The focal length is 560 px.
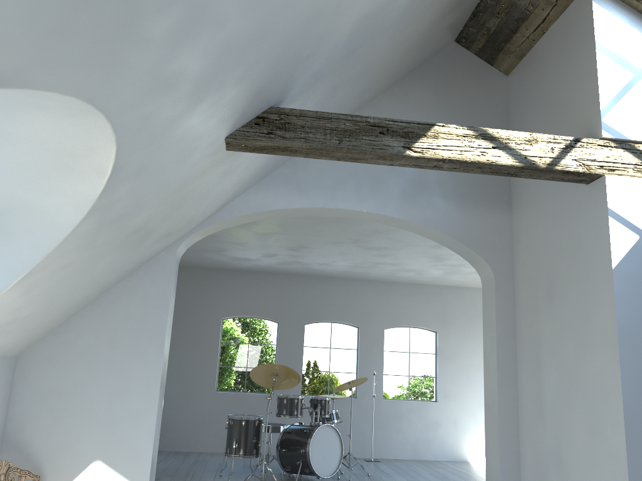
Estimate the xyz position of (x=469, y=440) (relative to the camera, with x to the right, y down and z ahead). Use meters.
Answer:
(2.49, 3.36, 9.33)

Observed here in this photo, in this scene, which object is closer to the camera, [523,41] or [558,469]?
[558,469]

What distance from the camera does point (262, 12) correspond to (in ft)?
7.73

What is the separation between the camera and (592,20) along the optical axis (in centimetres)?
374

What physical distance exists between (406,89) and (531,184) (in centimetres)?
135

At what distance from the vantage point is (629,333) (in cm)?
324

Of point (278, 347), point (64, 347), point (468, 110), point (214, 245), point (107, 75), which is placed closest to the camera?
point (107, 75)

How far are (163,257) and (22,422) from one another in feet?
4.89

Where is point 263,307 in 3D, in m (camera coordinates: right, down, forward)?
(-0.97, 1.14, 9.41)

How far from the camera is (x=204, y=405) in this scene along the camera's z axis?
8.93 metres

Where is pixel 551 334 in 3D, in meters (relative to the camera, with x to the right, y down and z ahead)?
(1.64, 0.67, 3.95)

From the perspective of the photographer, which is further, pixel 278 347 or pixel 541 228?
pixel 278 347

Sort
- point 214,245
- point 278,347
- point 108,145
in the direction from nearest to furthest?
point 108,145
point 214,245
point 278,347

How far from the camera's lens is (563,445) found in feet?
12.1

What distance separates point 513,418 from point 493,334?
0.66 m

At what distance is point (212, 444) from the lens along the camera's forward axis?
8.82 m

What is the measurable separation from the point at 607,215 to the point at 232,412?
7.04m

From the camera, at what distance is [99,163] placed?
8.42 ft

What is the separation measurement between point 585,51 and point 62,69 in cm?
339

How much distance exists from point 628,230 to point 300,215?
8.02 feet

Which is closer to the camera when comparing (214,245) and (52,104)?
(52,104)

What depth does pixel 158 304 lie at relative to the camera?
13.7 feet

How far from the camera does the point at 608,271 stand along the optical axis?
3.36 metres
